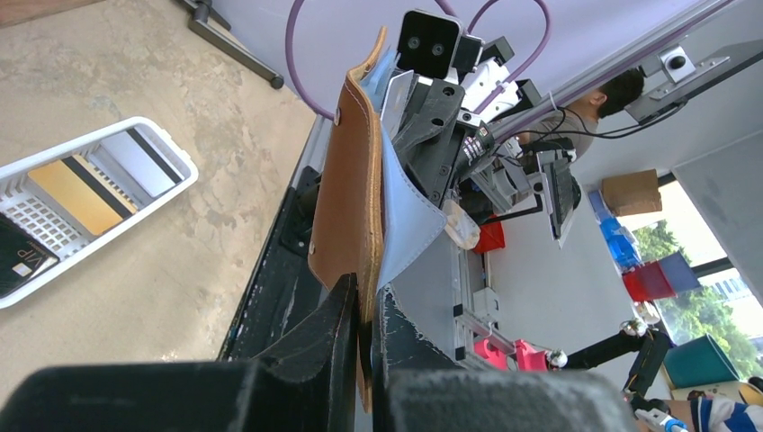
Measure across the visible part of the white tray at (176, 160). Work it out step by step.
True size ~ 11.3 cm
Edge pixels: (40, 152), (103, 245)
Size in the image = sqrt((103 - 40)**2 + (245 - 152)**2) = 112 px
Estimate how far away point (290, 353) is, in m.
0.077
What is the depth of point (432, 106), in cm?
24.1
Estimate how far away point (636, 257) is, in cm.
258.7
